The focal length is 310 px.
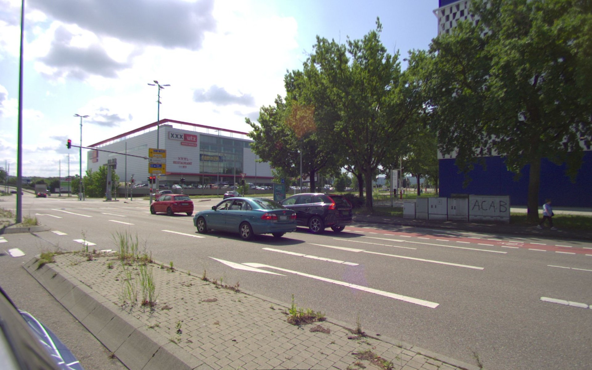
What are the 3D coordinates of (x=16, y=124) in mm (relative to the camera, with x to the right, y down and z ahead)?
(-11218, -2360, 12548)

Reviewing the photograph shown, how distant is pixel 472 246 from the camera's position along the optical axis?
10.4 meters

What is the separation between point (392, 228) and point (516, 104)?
793 centimetres

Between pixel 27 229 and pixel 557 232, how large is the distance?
73.2 feet

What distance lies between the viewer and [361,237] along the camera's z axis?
11.9m

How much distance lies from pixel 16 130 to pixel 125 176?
5677 centimetres

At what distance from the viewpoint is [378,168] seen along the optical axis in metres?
24.4

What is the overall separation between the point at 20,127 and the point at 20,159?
130 centimetres

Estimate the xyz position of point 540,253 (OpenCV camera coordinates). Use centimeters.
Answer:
(711, 194, 878)

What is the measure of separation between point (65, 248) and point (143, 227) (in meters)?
5.84

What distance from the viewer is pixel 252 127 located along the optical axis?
110 feet

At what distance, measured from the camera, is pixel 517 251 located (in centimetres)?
935

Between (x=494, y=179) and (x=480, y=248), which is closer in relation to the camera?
(x=480, y=248)

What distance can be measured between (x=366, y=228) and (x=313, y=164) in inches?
665

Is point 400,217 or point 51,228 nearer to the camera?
point 51,228

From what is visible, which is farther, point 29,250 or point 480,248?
point 480,248

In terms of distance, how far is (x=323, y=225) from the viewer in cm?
1220

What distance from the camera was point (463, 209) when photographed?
1886 centimetres

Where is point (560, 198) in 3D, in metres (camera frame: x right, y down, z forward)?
(23.61, 1.24, 27.00)

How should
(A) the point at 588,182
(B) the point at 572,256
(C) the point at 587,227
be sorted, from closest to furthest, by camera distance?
(B) the point at 572,256
(C) the point at 587,227
(A) the point at 588,182

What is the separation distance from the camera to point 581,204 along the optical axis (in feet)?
85.6

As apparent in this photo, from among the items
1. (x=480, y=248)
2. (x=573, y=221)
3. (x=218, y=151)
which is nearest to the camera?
(x=480, y=248)

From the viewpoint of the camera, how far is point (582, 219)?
1884 cm
